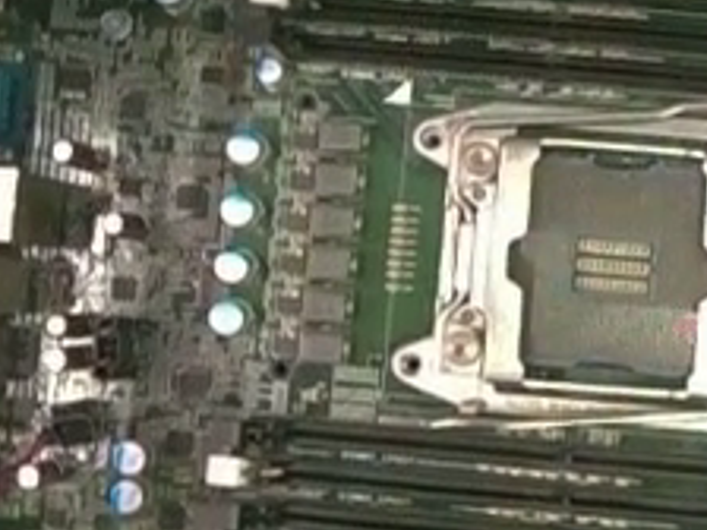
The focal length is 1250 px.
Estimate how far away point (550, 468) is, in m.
0.303
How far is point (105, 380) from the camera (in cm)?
30.7
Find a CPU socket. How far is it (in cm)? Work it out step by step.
Position in the image: (613, 241)
Edges: (606, 421), (617, 115)
Size in pixels = sqrt((617 - 606)**2 + (421 - 115)**2) = 306 px
True size ~ 7.5 cm
Depth = focal length * true size / size in pixels = 1250 * 7.5 / 306 = 30.6 cm
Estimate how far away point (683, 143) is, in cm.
30.4
